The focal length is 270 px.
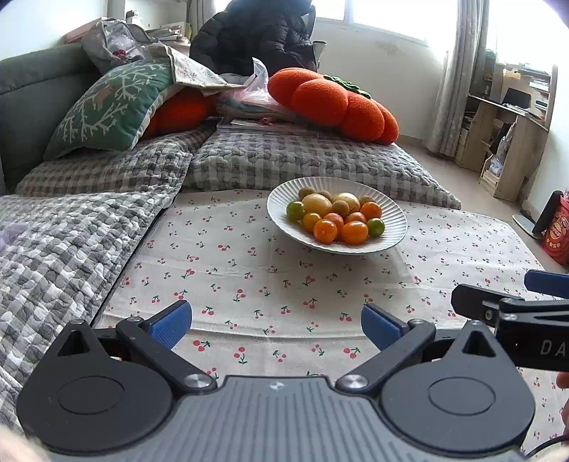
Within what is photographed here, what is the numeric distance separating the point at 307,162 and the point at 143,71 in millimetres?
446

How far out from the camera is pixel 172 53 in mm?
512

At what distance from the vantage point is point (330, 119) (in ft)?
1.764

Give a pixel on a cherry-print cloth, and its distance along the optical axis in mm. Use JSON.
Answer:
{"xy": [249, 270], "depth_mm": 335}

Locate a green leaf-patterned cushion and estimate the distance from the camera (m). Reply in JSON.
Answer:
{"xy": [113, 103], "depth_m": 0.431}

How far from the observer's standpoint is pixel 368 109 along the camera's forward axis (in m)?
0.527

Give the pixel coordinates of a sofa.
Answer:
(28, 100)

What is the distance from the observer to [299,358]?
0.241 meters

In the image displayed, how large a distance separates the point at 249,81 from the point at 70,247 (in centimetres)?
65.0

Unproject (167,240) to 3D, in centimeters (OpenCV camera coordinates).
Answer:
(-15.9, -0.5, 37.2)

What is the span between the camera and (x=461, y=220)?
46.7 centimetres

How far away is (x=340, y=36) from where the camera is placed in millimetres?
1704

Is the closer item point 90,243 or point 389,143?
point 90,243

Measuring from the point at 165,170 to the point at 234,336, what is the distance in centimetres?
33.7

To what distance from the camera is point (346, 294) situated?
0.309 meters

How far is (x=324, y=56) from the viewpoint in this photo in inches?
72.21

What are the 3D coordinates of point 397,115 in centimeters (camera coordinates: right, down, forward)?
(112.2, -118.1, 205.5)

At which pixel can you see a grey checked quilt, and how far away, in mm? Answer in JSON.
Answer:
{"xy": [302, 164], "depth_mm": 488}

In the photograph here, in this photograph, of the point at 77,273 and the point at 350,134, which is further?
the point at 350,134

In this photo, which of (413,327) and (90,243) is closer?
(413,327)

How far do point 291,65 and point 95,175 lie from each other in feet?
2.960
